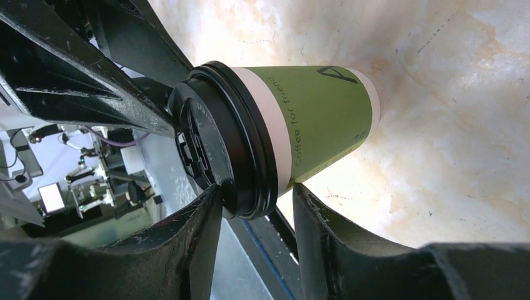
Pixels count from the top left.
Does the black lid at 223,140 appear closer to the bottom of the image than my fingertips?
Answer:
no
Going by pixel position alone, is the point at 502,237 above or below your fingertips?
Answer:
below
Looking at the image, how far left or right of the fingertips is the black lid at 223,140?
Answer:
0.014 m to the left
